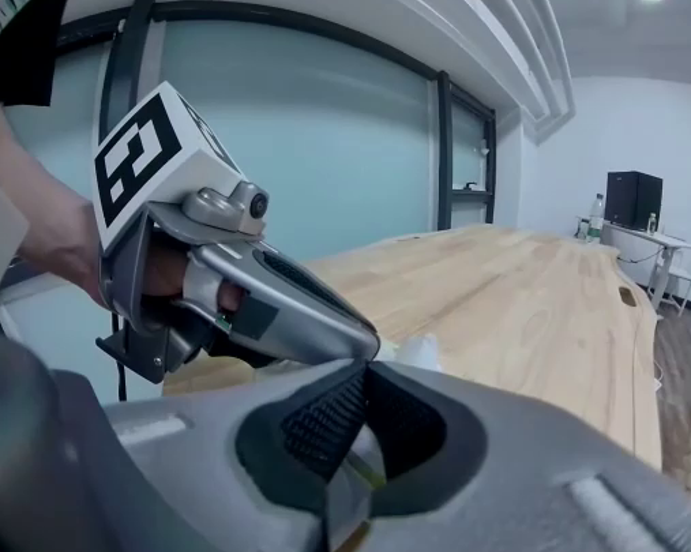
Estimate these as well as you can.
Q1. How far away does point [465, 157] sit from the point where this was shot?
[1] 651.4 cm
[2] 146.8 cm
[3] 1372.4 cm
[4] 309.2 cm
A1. [2]

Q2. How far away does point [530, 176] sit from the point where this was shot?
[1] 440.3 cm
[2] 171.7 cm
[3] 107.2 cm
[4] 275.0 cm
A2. [2]

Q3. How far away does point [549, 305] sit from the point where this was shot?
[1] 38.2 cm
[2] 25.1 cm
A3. [2]

